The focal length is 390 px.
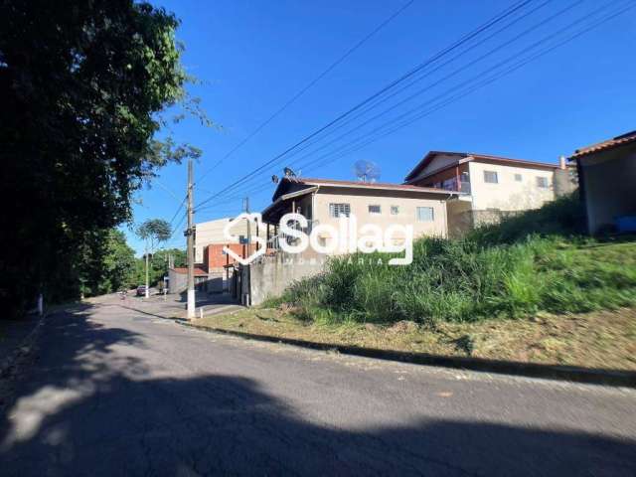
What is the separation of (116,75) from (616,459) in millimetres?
8245

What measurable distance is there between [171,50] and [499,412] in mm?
7103

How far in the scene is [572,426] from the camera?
3762 millimetres

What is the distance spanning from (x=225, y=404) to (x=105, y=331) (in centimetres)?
1139

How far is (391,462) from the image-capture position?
3195 mm

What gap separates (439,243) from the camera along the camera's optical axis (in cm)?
1149

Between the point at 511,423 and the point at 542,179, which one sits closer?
the point at 511,423

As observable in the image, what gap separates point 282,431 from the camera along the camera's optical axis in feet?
12.9

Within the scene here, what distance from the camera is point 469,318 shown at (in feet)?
25.8

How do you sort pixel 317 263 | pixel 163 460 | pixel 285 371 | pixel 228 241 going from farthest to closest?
pixel 228 241, pixel 317 263, pixel 285 371, pixel 163 460

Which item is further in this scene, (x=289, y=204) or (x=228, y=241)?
(x=228, y=241)

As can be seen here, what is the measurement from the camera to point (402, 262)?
11.8m

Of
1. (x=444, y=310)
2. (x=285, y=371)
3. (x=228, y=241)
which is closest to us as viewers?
(x=285, y=371)

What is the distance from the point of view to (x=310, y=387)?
5.67 meters

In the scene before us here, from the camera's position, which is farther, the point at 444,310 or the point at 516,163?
the point at 516,163

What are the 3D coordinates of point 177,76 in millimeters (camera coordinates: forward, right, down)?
(7375, -2656, -3069)

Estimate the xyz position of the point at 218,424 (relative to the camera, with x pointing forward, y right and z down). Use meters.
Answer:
(4.23, -1.08, 2.02)

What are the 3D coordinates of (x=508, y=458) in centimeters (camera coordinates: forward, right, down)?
(318, 155, 179)

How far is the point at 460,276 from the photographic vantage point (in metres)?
9.14

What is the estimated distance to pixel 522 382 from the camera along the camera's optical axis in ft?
17.4

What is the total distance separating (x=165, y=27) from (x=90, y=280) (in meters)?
52.4

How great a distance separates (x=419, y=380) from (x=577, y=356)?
7.25 ft

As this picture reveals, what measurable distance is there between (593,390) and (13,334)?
16.5 meters
